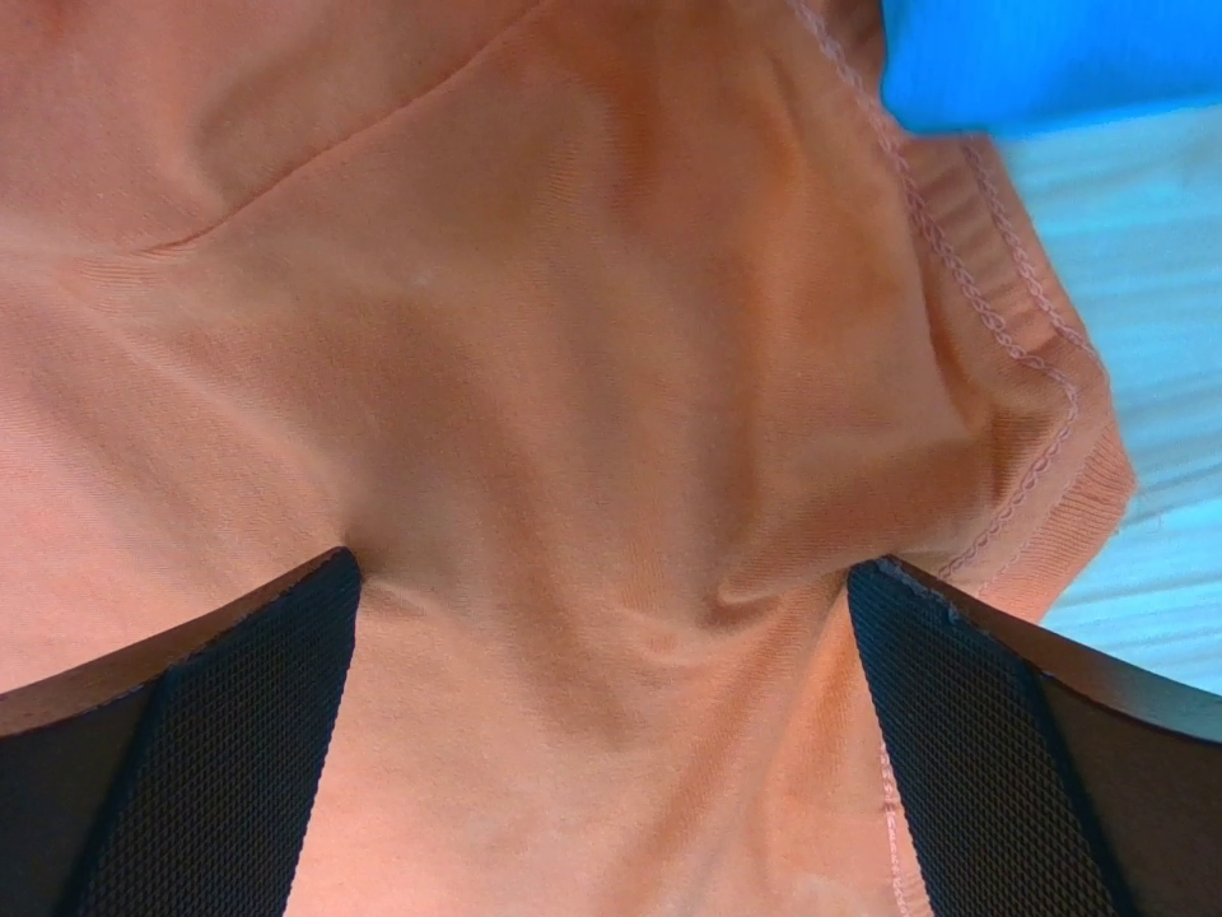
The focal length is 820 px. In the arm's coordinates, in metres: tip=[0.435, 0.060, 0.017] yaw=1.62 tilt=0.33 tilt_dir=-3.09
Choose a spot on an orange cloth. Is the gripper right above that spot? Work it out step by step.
Orange cloth: at (499, 291)
Spot straight below the gripper: (607, 550)
Offset right in the image ~ -0.015 m
Offset up in the image ~ 0.049 m
Image right, in the arm's axes = (cos(yaw), sin(yaw)) = (cos(1.62), sin(1.62)) = (-0.049, 0.999)
Image up, in the arm's axes = (-sin(yaw), cos(yaw)) = (-0.999, -0.049)
Move = offset right * image right + offset up * image up = -0.015 * (-0.049, 0.999) + 0.049 * (-0.999, -0.049) = (-0.048, -0.017) m
New position = tip + move = (0.435, 0.060) + (-0.048, -0.017) = (0.387, 0.043) m
Length of the move = sqrt((-0.048)**2 + (-0.017)**2) = 0.051 m
Lined up (within 0.02 m)? 0.051 >= 0.02, so no
